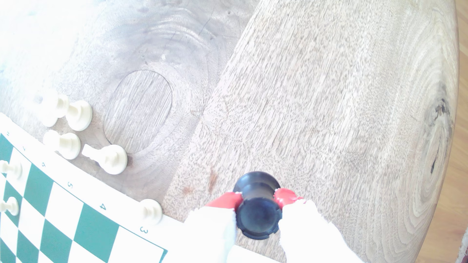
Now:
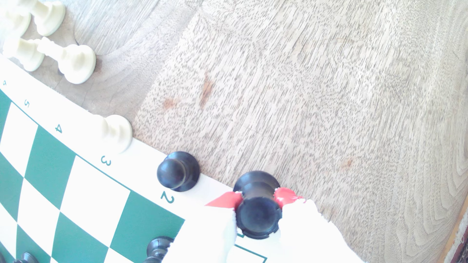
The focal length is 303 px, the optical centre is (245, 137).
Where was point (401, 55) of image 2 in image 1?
[359, 133]
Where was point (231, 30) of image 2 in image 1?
[227, 134]
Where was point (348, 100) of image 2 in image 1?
[314, 177]
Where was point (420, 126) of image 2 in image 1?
[376, 187]
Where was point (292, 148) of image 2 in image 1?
hidden
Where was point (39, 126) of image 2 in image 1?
[84, 204]
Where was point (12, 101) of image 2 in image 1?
[54, 182]
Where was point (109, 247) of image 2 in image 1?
out of view
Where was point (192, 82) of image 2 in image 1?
[202, 175]
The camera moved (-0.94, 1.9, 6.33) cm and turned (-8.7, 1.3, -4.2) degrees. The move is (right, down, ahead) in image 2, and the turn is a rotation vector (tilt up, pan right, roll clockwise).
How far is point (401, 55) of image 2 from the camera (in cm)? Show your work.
In image 1: (359, 133)
Lens distortion: too large to triangulate
Estimated depth ≈ 14.6 cm
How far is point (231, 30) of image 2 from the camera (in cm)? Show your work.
In image 1: (227, 134)
Lens distortion: too large to triangulate
Estimated depth ≈ 14.5 cm
